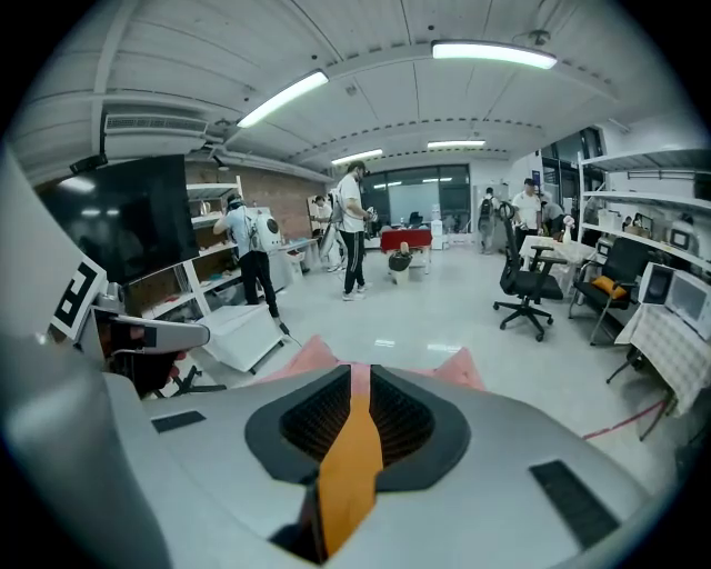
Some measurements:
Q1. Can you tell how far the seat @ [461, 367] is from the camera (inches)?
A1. 15.6

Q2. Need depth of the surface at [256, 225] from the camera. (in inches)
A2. 61.3

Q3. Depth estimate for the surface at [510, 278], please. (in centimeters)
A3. 115.8

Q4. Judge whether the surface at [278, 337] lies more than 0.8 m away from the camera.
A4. Yes.

